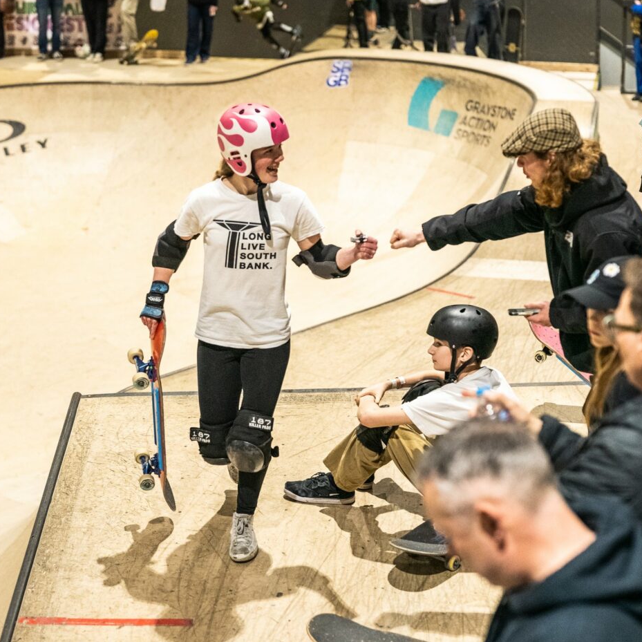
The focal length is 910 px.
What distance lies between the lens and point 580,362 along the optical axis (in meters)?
4.54

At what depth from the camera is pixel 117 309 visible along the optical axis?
9.78 meters

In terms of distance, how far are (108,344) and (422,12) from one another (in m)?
8.92

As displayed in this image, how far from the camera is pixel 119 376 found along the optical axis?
27.3 ft

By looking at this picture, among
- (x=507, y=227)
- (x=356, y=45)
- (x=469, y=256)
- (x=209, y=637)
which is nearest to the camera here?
(x=209, y=637)

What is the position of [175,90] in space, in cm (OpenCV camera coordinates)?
(-218, -345, 1363)

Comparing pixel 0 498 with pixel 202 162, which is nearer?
pixel 0 498

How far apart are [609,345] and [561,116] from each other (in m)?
1.68

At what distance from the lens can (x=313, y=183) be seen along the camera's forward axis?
12.3 meters

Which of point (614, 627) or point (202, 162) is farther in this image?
point (202, 162)

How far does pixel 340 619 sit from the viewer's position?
13.0 ft

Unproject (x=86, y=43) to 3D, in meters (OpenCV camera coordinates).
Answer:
(-4.50, -5.32, 17.45)

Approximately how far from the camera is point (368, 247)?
462 centimetres

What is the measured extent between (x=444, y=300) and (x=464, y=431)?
625cm

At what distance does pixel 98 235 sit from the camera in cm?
1172

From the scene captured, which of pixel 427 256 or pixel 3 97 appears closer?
pixel 427 256

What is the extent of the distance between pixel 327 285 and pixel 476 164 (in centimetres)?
269

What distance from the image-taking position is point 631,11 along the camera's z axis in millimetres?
12931

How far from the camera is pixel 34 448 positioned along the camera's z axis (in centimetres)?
722

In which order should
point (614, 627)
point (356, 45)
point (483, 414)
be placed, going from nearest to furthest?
point (614, 627) < point (483, 414) < point (356, 45)

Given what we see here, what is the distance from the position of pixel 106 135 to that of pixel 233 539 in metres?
9.99

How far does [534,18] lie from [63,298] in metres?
9.46

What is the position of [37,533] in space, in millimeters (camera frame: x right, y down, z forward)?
(-1475, 1104, 4751)
